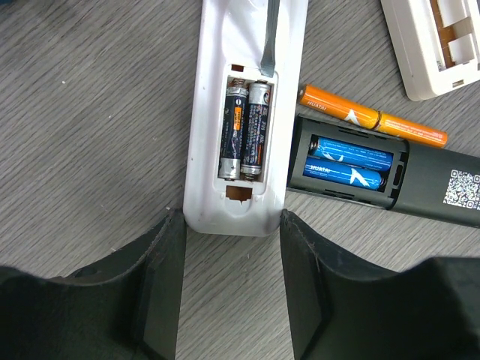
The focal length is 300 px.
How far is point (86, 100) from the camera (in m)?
0.140
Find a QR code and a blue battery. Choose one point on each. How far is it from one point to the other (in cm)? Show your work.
QR code: at (462, 194), depth: about 16.0 cm
Blue battery: at (334, 150), depth: about 14.9 cm
Difference in the image plane: about 7.8 cm
Depth difference = 16.0 - 14.9 = 1.1 cm
Total distance = sqrt(difference in the image plane^2 + depth difference^2) = sqrt(7.8^2 + 1.1^2) = 7.9 cm
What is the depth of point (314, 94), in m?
0.147
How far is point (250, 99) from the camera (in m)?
0.137
